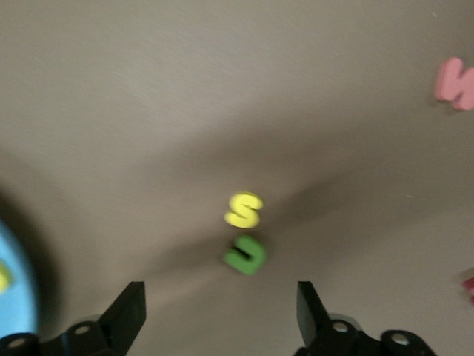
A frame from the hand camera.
Work out where to send the fingers, relative to themselves, to reach the green arch letter at (246, 254).
Looks like 15 mm to the right, 4 mm up and 48 mm forward.
